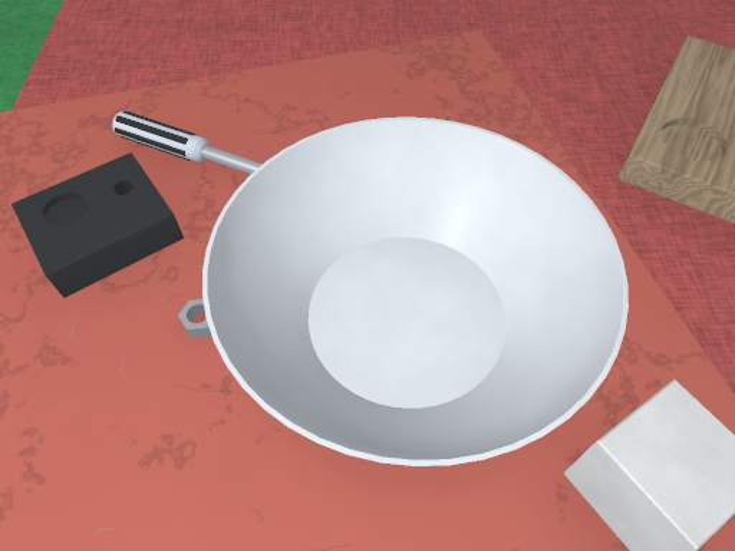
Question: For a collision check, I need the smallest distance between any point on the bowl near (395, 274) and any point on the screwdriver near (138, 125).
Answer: around 4.4 cm

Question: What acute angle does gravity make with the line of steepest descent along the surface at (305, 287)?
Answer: around 45°

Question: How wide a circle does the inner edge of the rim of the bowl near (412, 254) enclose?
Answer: around 19.5 cm

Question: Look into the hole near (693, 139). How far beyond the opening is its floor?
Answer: around 0.6 cm

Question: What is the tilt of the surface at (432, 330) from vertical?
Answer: around 90°

